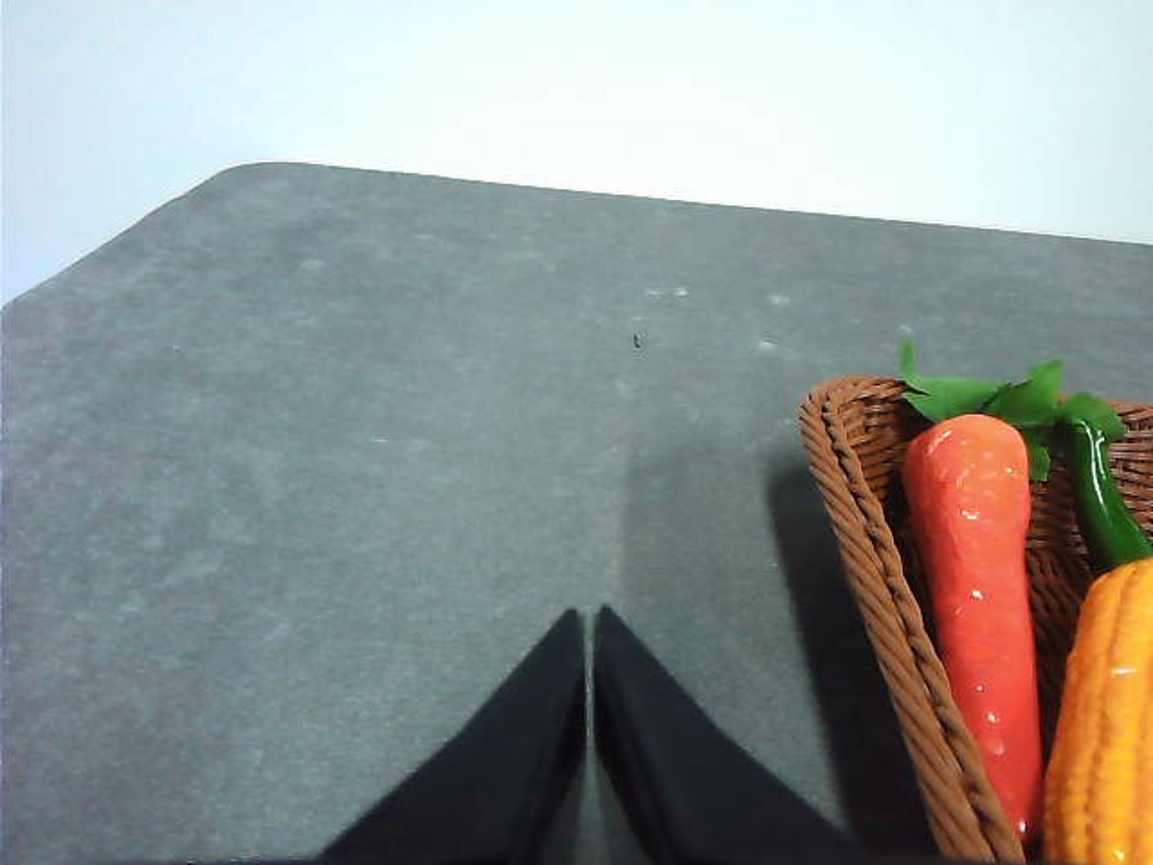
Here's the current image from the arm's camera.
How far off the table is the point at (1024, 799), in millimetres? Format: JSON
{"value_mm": 36}

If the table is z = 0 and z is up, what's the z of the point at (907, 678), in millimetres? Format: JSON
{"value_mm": 61}

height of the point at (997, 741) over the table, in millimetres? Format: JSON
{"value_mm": 36}

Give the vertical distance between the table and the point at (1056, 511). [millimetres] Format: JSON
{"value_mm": 31}

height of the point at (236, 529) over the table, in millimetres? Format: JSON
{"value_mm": 0}

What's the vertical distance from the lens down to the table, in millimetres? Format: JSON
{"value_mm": 216}

